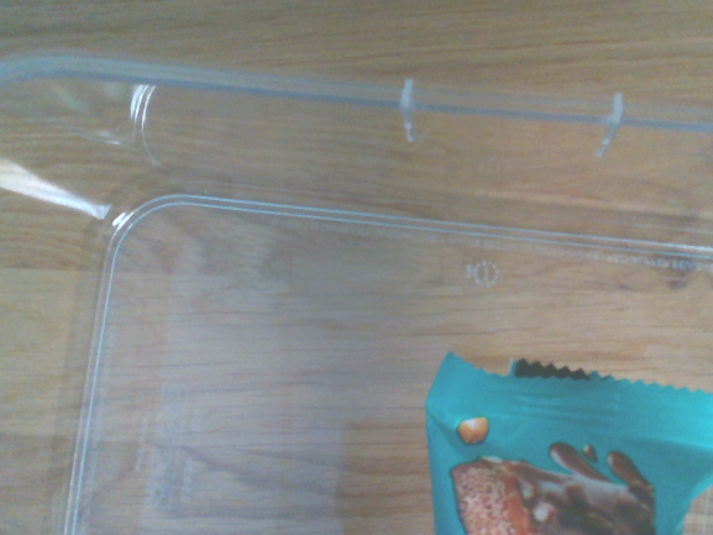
[INFO] the surface at [426, 83] z distance from camera: 22.8 cm.
[INFO] the surface at [124, 430] depth: 23.5 cm.
[INFO] sensor-to-surface at [342, 360] distance: 22.7 cm.
